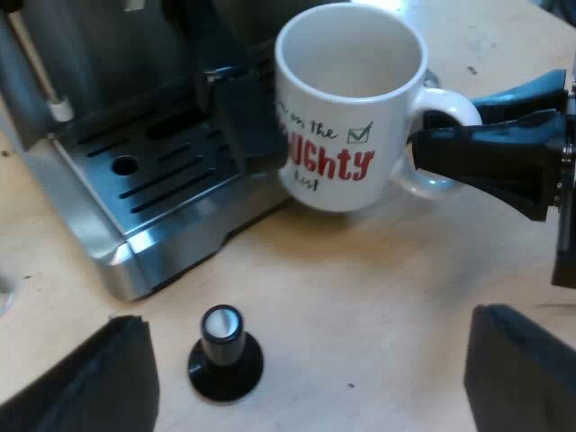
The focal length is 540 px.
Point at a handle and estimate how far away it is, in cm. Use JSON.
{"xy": [446, 108], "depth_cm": 28.7}
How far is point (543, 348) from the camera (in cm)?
9.4
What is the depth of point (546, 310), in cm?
40.3
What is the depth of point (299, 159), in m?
0.330
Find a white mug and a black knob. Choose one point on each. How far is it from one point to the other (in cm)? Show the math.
White mug: pixel (350, 108), depth ≈ 27.7 cm
Black knob: pixel (225, 351), depth ≈ 31.3 cm
Offset across the image ≈ 14.8 cm
Depth offset = 31.3 − 27.7 = 3.6 cm
Total distance = √(offset across the image² + depth offset²) = √(14.8² + 3.6²) = 15.2 cm
